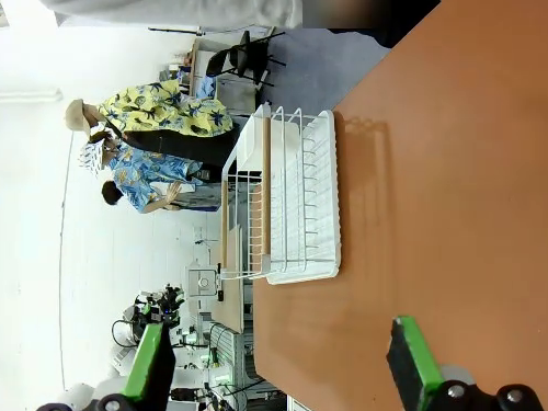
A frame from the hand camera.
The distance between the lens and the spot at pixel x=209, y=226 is 465.3 cm.
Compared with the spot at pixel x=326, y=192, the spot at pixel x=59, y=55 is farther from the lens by 308.2 cm.
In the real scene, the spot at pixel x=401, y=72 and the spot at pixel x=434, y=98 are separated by 9.4 cm, point to point.
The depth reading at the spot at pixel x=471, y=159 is 39.9 cm.
